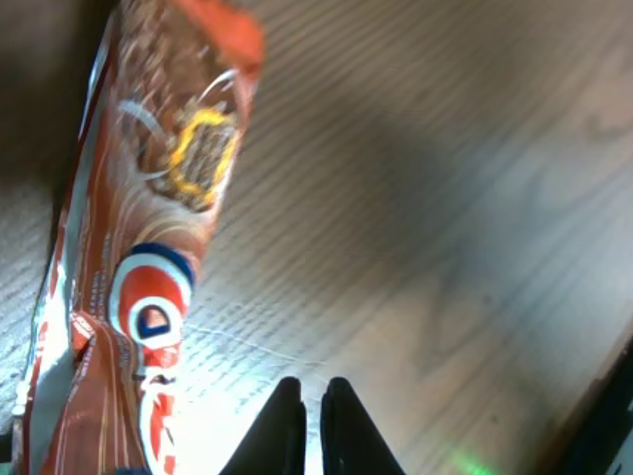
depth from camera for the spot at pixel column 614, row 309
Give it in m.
0.349 meters
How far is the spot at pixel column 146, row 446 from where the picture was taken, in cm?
11.8 centimeters
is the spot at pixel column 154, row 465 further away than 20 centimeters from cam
No
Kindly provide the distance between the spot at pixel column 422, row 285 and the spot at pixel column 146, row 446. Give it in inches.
5.5 inches
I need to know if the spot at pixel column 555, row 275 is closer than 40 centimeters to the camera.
Yes
